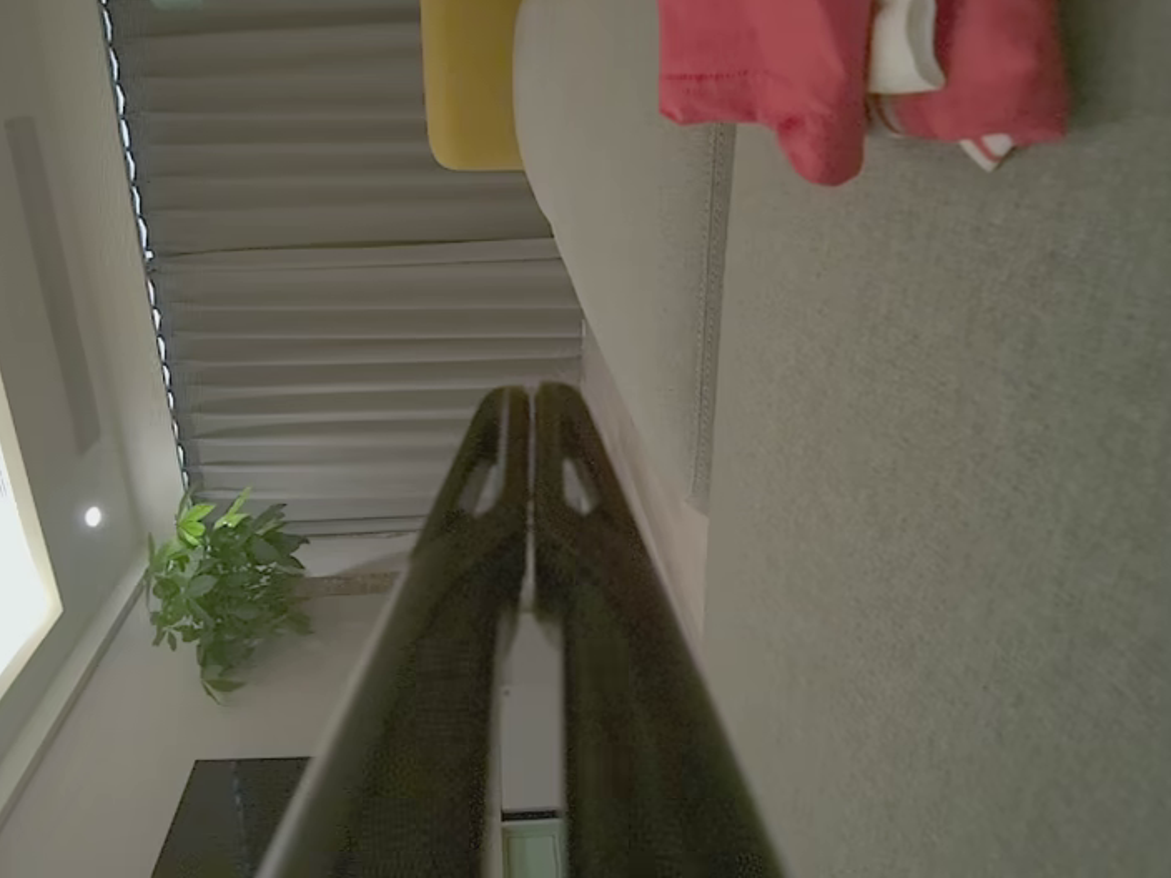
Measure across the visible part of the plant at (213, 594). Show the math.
Actual size ≈ 71.9 cm
Edges: (155, 641), (290, 533)
Size in pixels = √((290 - 155)² + (641 - 533)²) = 173 px
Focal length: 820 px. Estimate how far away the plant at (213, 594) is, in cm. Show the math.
Depth = focal length · actual size / size in pixels = 820 · 71.9 / 173 = 340.8 cm
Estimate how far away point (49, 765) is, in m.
3.006
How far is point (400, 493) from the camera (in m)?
4.273
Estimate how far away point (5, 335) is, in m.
3.243
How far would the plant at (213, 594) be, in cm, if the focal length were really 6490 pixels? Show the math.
Depth = focal length · actual size / size in pixels = 6490 · 71.9 / 173 = 2697.3 cm
